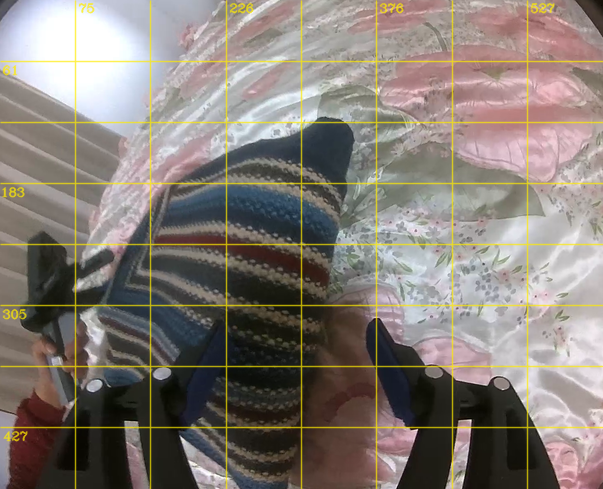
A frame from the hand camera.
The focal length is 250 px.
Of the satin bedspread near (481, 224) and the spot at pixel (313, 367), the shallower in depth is the satin bedspread near (481, 224).
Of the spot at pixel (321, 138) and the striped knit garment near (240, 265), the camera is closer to the striped knit garment near (240, 265).
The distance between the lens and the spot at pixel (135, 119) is 1.035 m.
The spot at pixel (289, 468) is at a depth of 0.119 m.
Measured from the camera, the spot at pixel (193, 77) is 0.522 m away.
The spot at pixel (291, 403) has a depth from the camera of 0.135 m.
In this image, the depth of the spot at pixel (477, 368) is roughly 0.114 m.
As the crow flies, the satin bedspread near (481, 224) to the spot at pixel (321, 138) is 0.128 m.
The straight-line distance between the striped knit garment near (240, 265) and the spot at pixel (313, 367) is 0.096 m.
